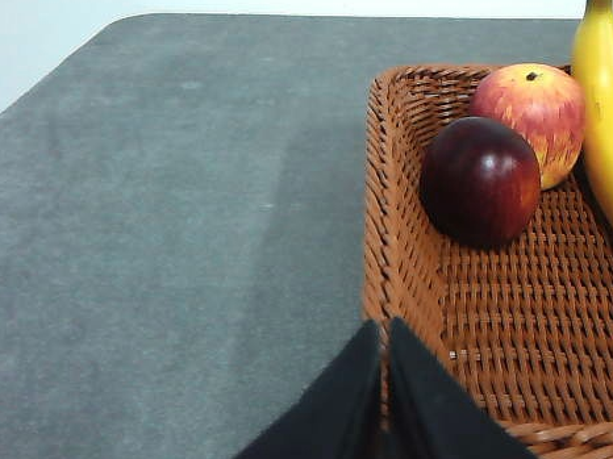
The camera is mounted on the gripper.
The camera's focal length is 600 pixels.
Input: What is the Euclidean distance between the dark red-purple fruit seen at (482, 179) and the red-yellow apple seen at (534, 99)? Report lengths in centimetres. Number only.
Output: 7.3
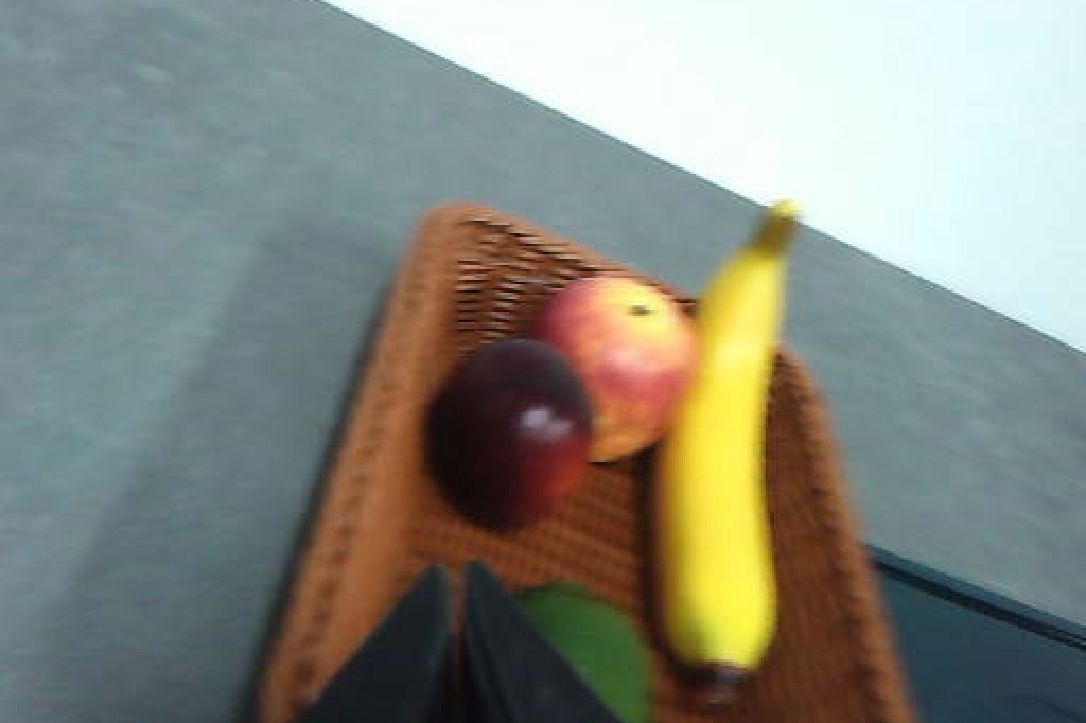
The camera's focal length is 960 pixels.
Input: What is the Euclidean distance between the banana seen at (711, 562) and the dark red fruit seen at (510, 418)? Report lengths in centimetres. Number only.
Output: 9.1
